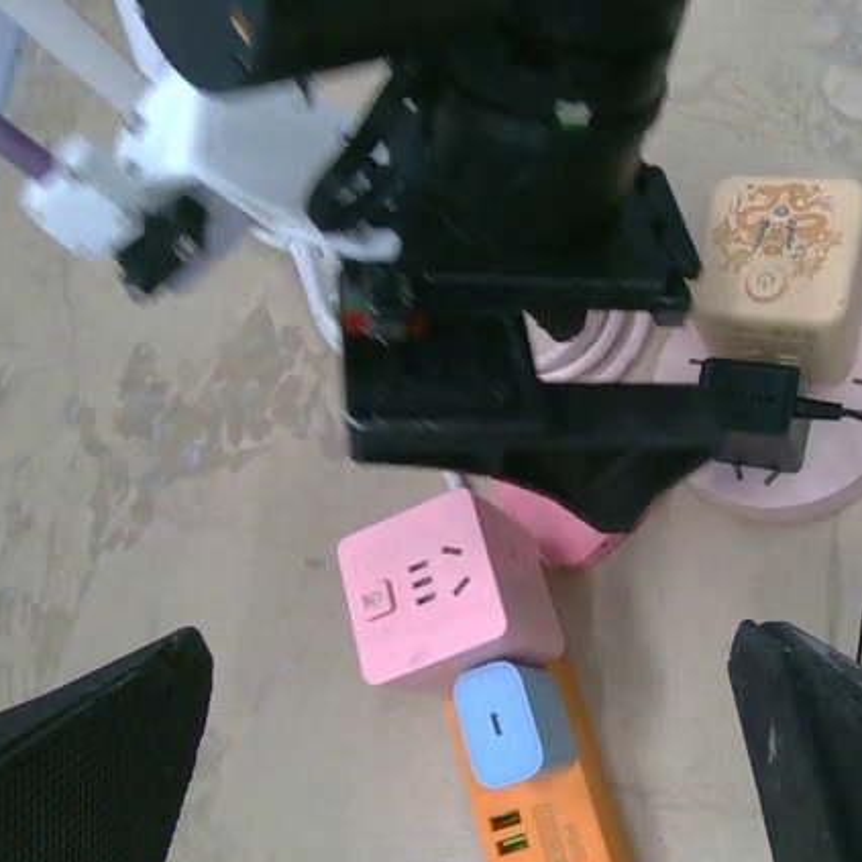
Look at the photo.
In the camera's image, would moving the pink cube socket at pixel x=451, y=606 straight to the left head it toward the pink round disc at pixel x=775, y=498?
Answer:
no
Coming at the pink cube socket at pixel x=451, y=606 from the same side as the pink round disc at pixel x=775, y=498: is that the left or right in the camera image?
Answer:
right
